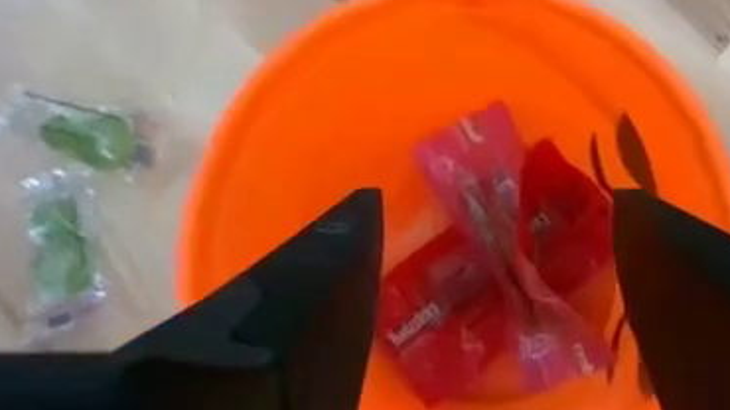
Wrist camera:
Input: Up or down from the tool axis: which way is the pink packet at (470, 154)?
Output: down
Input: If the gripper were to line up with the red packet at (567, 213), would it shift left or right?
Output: right
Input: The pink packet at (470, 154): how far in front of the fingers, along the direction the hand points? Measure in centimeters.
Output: 13.4
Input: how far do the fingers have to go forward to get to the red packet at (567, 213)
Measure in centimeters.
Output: 12.8
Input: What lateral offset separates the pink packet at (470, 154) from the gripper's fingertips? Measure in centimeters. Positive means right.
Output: -0.4
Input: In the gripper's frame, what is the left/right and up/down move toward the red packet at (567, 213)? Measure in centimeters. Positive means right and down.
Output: (3.4, 6.9)
